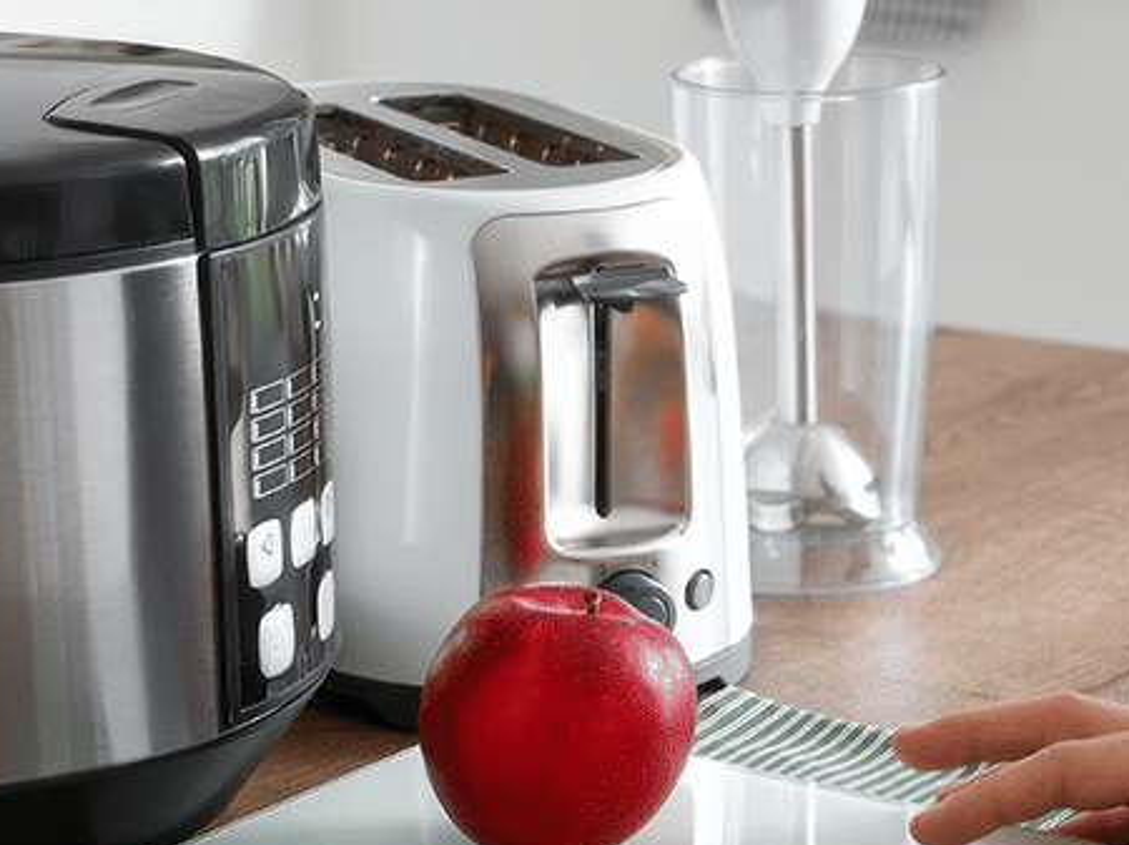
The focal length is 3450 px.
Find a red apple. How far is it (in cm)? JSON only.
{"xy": [555, 720], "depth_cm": 96.7}
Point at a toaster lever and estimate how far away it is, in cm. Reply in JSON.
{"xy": [625, 284], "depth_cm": 110.6}
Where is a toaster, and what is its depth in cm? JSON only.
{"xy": [525, 374], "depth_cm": 110.0}
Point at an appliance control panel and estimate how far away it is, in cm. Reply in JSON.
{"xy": [277, 465], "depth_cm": 97.3}
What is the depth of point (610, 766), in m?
0.974
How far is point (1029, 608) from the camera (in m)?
1.282
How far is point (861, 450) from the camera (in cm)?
132.2
